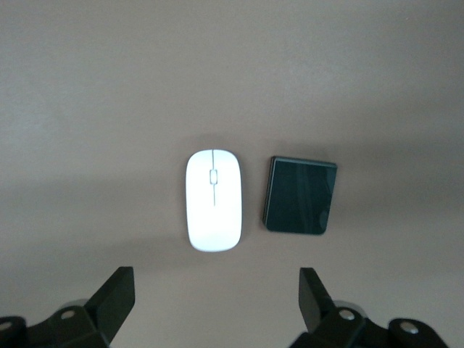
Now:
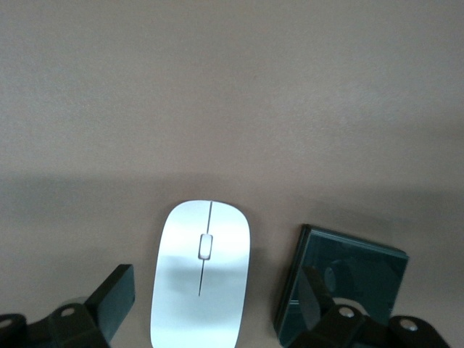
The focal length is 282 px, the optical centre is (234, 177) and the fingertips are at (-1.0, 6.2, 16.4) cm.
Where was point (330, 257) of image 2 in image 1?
[290, 173]
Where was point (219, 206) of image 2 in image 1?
[217, 152]
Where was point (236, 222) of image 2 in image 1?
[230, 160]
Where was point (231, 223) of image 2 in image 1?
[227, 160]
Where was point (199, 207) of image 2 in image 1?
[205, 154]
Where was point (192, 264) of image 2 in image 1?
[207, 188]
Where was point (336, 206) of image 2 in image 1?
[291, 142]
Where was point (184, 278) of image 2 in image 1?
[204, 197]
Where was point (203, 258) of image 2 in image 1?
[213, 183]
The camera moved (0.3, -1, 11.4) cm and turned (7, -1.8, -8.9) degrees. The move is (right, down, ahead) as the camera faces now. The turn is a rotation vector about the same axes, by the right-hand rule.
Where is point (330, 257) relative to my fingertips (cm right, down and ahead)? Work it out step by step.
Match in image 1: (290, 173)
Lens distortion: small
Without the rotation = (290, 173) rotated by (-7, 1.8, 8.9) degrees = (297, 217)
Shift in y = 217 − 257 = -40 px
Pixels from centre = 217 − 177 = 40 px
Depth = (focal length × move down − pixels from centre × move ahead) ÷ shift = (282 × (-1) − 40 × 11.4) ÷ (-40) = (-282 − 456) ÷ (-40) = -738 ÷ (-40) = 18.4 cm
Right of the camera ≈ 6.4 cm
Down from the camera ≈ 5.3 cm
Offset = (right, down, depth) − fingertips = (6.4, 5.3, 18.4) − (-1.0, 6.2, 16.4) = (7.4, -0.9, 2.0) cm
Is that point where the fingertips would close? no
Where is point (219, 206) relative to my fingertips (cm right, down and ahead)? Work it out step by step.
Match in image 1: (217, 152)
Lens distortion: small
Without the rotation = (217, 152) rotated by (-7, 1.8, 8.9) degrees = (227, 185)
Shift in y = 185 − 206 = -21 px
Pixels from centre = 185 − 177 = 8 px
Depth = (focal length × move down − pixels from centre × move ahead) ÷ shift = (282 × (-1) − 8 × 11.4) ÷ (-21) = (-282 − 91.2) ÷ (-21) = -373.2 ÷ (-21) = 17.8 cm
Right of the camera = (x − centre x) × depth ÷ focal length = (219 − 234) × 17.8 ÷ 282 = -0.9 cm
Down from the camera = (y − centre y) × depth ÷ focal length = (206 − 177) × 17.8 ÷ 282 = 1.8 cm
Offset = (right, down, depth) − fingertips = (-0.9, 1.8, 17.8) − (-1.0, 6.2, 16.4) = (0.1, -4.4, 1.4) cm
Is that point where the fingertips would close? no
